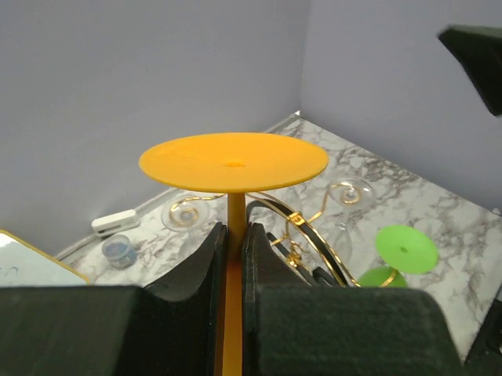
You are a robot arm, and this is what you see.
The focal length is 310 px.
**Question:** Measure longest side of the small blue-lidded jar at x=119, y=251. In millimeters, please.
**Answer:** Somewhere around 77 mm.

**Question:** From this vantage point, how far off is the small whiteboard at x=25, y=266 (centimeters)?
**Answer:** Close to 57.9 cm.

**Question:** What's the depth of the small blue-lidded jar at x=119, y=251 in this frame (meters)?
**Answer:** Maybe 0.656 m.

